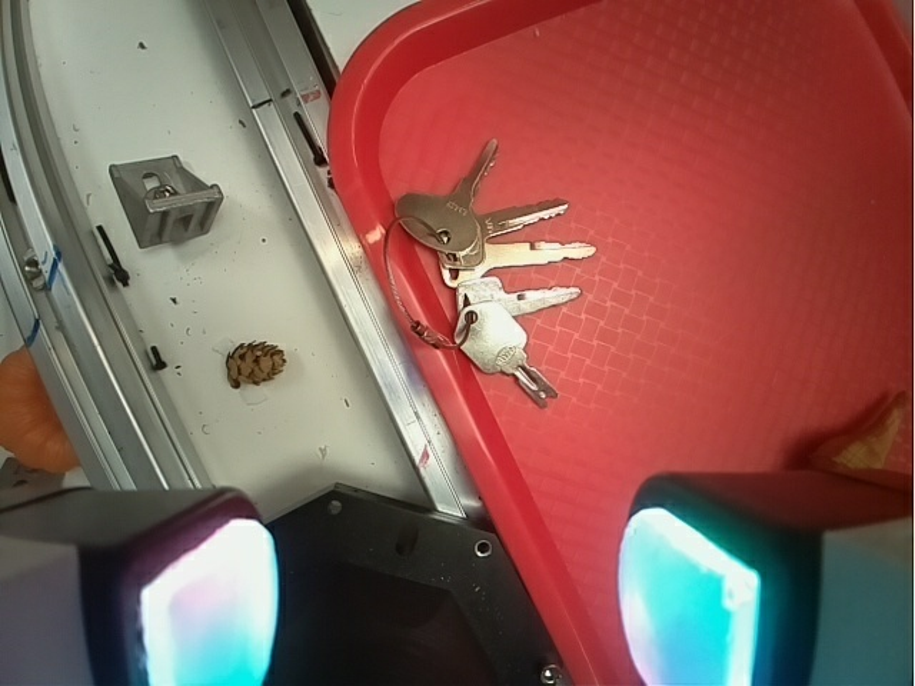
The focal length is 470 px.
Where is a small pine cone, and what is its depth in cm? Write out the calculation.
Location: (253, 363)
Edges: (227, 367), (286, 359)
Size in pixels = √((286 − 227)² + (367 − 359)²) = 60 px
True size ≈ 2.5 cm
Depth = focal length × true size ÷ size in pixels = 470 × 2.5 ÷ 60 = 19.6 cm
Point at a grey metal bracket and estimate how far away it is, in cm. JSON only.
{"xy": [170, 199], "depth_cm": 17.1}
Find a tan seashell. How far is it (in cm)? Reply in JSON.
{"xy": [872, 438], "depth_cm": 18.6}
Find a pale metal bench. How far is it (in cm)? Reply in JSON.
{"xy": [173, 130], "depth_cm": 20.2}
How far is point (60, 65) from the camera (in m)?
0.192
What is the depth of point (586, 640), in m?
0.184
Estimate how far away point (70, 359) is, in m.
0.186
